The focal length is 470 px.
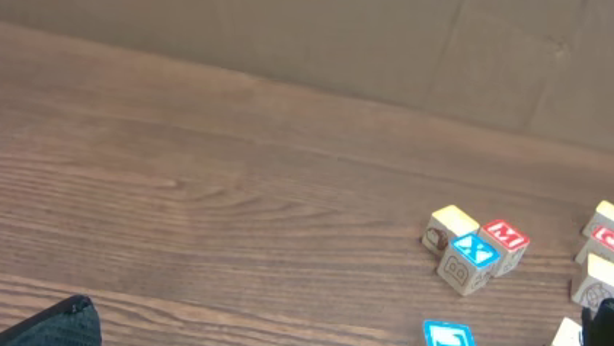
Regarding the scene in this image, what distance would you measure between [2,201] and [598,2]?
2.094 ft

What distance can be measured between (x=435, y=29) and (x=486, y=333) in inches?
15.16

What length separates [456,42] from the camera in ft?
1.90

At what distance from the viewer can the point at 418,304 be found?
332 mm

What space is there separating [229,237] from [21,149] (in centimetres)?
18.8

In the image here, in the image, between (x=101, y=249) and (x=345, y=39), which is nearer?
(x=101, y=249)

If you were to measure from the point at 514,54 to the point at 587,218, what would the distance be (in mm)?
229

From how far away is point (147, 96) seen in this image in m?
0.50

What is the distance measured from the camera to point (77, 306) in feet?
0.30

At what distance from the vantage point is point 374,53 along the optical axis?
0.59 meters

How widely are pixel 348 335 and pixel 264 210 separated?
0.419 ft

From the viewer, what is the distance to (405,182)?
0.46 meters

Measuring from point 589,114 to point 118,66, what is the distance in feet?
1.98

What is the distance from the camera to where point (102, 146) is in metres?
0.42

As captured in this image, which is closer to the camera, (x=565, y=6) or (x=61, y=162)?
(x=61, y=162)

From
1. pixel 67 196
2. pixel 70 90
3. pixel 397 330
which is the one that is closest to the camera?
pixel 397 330

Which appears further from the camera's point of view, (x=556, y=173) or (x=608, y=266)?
(x=556, y=173)

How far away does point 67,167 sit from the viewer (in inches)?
15.06

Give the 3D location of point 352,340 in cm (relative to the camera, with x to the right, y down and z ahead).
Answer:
(2.9, 10.4, 29.6)

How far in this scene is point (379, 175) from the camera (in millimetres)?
466

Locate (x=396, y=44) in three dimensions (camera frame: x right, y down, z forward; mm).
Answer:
(114, -163, 586)

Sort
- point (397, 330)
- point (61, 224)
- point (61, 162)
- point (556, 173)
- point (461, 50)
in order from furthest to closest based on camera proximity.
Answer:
point (461, 50) → point (556, 173) → point (61, 162) → point (61, 224) → point (397, 330)

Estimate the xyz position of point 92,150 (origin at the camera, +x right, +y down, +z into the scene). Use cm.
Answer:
(-17.9, -1.9, 40.7)
